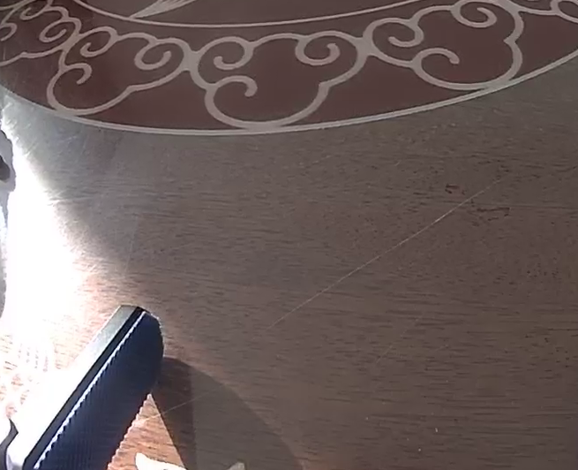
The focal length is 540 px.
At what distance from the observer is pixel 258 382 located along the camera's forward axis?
116mm

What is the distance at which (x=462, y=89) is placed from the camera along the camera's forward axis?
15.1 centimetres

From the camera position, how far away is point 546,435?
0.326 feet

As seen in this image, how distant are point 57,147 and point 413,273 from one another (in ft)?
0.382

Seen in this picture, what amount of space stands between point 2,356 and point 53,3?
15.9 centimetres

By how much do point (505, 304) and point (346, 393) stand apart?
0.041 metres

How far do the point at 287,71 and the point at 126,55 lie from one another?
0.062 meters

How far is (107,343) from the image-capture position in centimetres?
10.2

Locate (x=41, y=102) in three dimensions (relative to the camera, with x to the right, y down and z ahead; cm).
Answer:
(-9.0, -4.3, 17.6)

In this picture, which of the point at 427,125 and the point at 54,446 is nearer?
the point at 54,446

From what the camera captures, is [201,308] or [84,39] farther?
[84,39]

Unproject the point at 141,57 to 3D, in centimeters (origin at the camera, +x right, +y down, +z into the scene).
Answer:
(-5.4, -6.0, 18.0)

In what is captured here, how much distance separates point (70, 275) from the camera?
13.8 centimetres

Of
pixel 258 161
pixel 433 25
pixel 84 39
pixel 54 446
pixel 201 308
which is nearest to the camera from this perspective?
pixel 54 446

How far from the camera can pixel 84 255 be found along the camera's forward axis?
5.51 inches

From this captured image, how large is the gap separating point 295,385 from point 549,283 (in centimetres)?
6.3

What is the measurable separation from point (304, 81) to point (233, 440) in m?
0.106

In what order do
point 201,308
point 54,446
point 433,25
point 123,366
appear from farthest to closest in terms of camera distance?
point 433,25 → point 201,308 → point 123,366 → point 54,446

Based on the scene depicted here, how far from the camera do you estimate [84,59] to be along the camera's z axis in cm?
18.5

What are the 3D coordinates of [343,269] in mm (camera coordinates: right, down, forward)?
(13, 8, 127)

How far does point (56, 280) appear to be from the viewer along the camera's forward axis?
13.7 cm

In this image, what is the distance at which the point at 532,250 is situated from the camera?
122 mm

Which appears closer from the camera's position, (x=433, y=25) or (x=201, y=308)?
(x=201, y=308)
